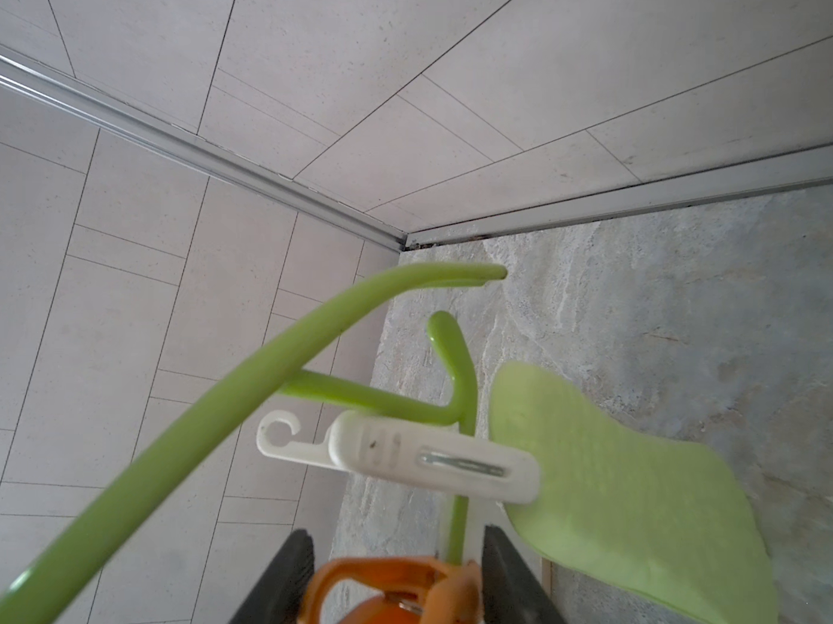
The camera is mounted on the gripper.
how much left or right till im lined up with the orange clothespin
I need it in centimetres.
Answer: 0.8 centimeters to the right
